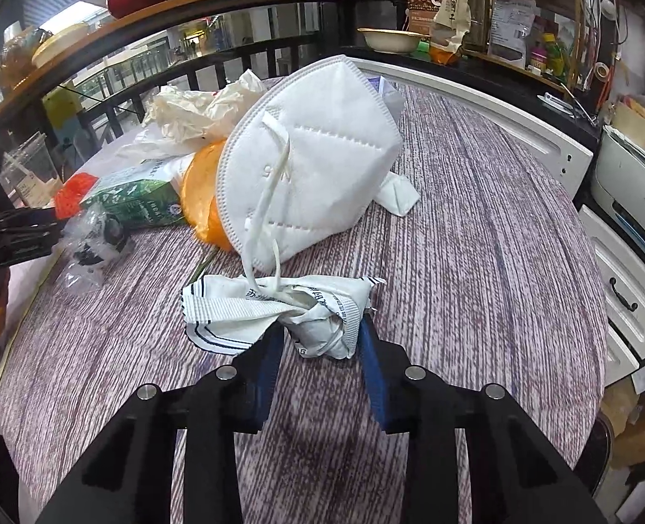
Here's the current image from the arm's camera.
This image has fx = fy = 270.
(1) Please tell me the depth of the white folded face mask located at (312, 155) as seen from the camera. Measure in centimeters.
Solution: 12.6 centimeters
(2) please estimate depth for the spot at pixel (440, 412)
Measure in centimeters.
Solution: 5.9 centimeters
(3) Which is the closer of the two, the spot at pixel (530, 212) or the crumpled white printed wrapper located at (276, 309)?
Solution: The crumpled white printed wrapper located at (276, 309)
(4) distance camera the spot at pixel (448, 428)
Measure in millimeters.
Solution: 53 millimeters
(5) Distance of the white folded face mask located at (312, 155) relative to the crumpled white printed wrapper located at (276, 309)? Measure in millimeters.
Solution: 75 millimeters
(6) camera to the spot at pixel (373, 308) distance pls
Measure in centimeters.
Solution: 14.9 centimeters
